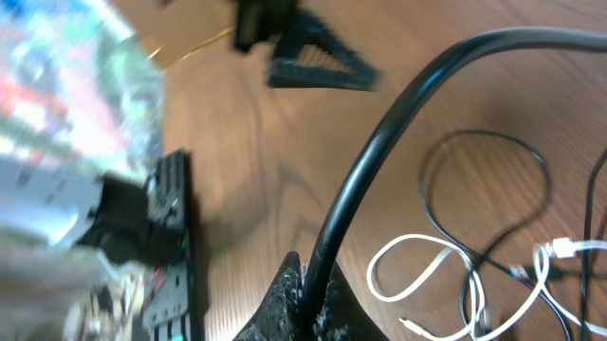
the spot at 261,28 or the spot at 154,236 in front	The spot at 261,28.
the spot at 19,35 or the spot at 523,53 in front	The spot at 523,53.
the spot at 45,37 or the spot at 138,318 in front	The spot at 138,318.
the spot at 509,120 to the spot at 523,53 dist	12.8 centimeters.
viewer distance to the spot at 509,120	40.1 centimeters.
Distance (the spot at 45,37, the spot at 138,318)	68.8 centimeters.
